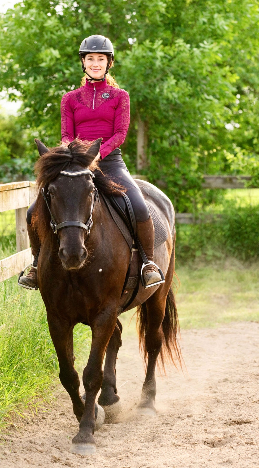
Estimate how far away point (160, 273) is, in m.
8.227
